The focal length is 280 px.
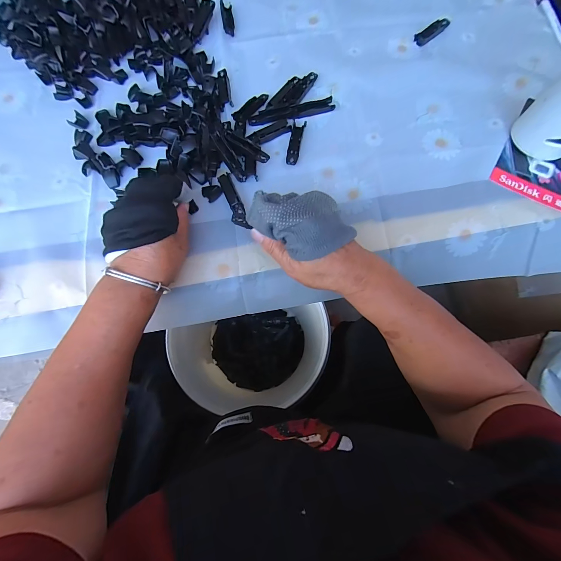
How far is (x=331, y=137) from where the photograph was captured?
0.374 meters

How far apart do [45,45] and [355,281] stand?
1.786 feet

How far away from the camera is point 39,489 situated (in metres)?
0.206

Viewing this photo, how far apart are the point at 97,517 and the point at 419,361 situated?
31.5cm

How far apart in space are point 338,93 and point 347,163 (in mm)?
112

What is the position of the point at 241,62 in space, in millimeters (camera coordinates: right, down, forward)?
(-56, -316, 410)

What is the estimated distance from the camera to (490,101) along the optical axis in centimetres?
38.2

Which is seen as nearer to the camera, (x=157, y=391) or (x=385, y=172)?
(x=385, y=172)

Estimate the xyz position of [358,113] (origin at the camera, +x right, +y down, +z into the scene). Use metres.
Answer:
(0.105, -0.225, 0.381)

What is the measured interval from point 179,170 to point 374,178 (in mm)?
242

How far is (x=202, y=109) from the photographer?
384 mm

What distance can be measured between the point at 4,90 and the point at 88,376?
466mm

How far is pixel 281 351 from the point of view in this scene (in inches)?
29.89

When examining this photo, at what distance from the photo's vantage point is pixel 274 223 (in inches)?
9.82

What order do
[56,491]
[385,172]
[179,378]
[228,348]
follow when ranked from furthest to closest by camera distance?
[228,348]
[179,378]
[385,172]
[56,491]

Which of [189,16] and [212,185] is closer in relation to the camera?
[212,185]

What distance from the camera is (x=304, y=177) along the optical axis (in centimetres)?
36.1

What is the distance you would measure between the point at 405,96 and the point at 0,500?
0.571 meters

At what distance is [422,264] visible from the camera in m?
0.344

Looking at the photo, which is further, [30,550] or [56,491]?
[56,491]

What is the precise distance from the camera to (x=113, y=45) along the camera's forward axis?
41.4 centimetres

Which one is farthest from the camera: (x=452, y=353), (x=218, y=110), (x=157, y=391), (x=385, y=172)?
(x=157, y=391)

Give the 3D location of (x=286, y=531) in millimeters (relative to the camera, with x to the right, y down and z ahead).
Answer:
(4, 146, 165)
